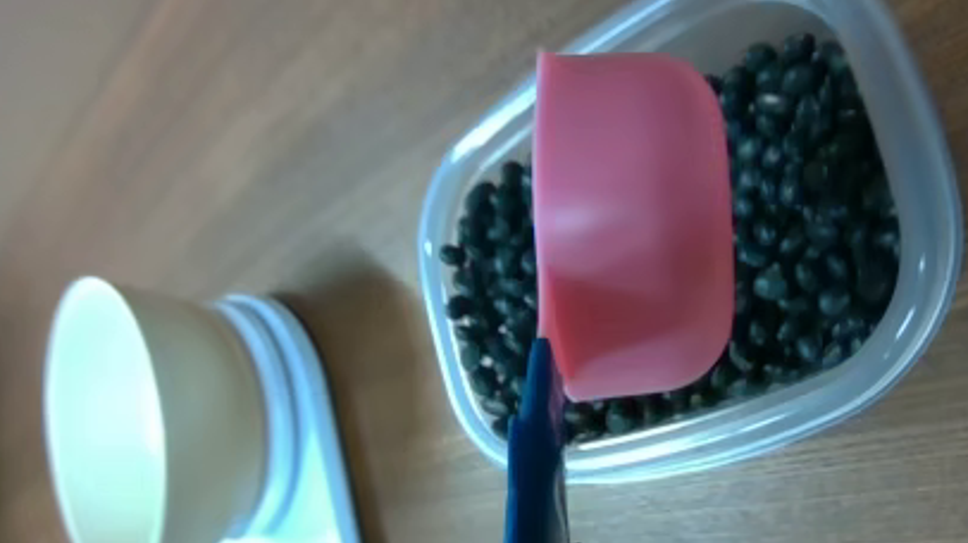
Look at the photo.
the pink scoop est. width:
3.5 centimeters
the pink scoop longest visible dimension:
6.4 centimeters
the pink scoop distance from lens:
13.7 centimeters
